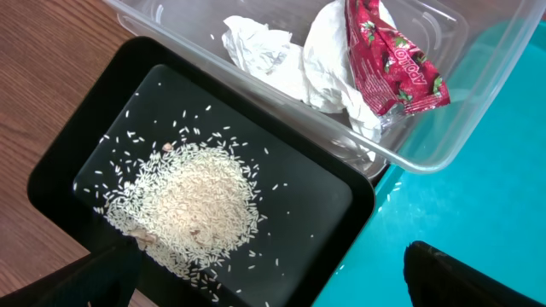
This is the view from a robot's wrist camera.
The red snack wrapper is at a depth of 21.0 cm.
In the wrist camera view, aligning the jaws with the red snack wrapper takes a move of 9.4 cm to the right and 3.3 cm up.
